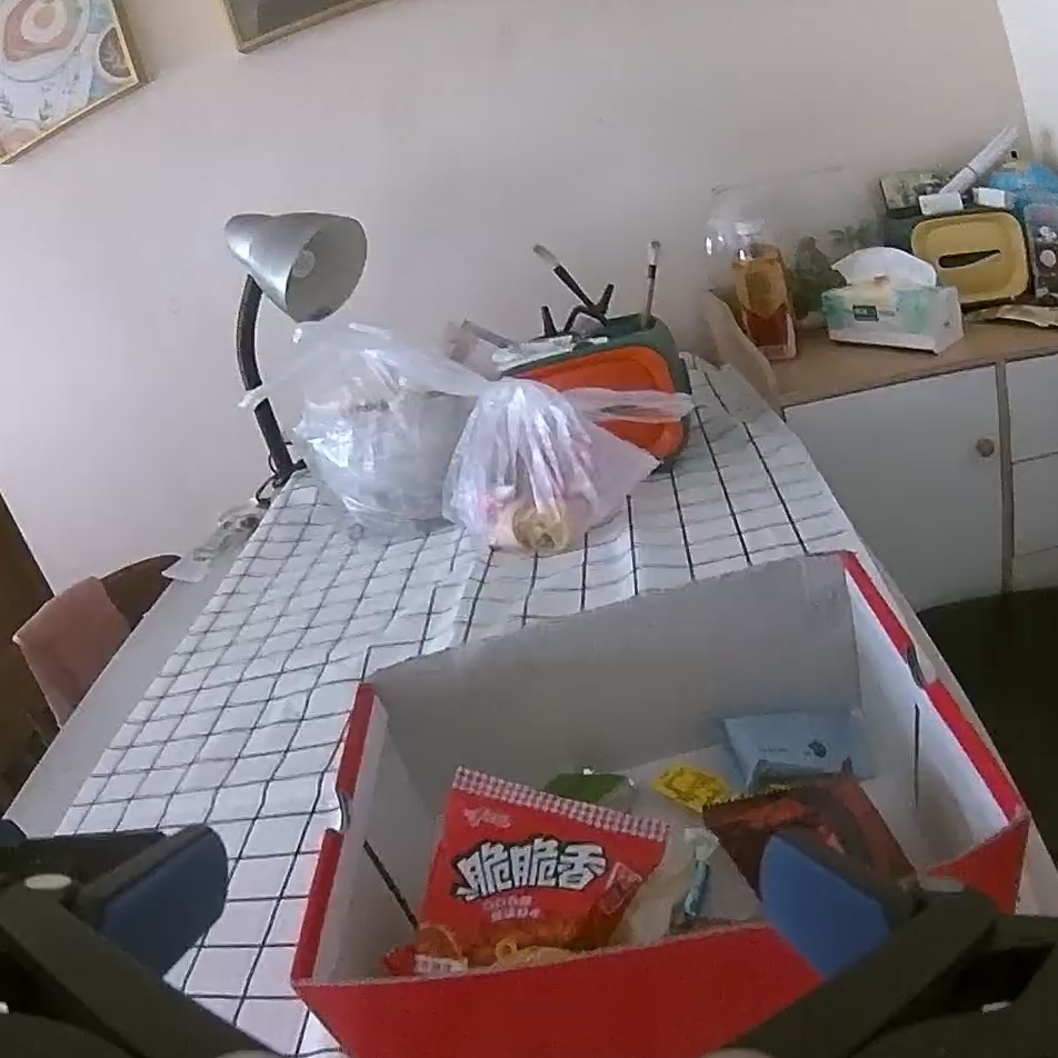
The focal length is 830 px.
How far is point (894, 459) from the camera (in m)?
0.882
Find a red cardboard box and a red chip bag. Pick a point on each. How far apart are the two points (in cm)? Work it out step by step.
Red cardboard box: pixel (624, 685), depth ≈ 45.9 cm
Red chip bag: pixel (537, 876), depth ≈ 33.4 cm
Offset in the image plane ≈ 9.1 cm
Depth offset = 45.9 − 33.4 = 12.5 cm
Straight-line distance = √(offset in the image plane² + depth offset²) = √(9.1² + 12.5²) = 15.5 cm
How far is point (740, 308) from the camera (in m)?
0.960
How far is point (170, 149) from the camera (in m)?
1.017
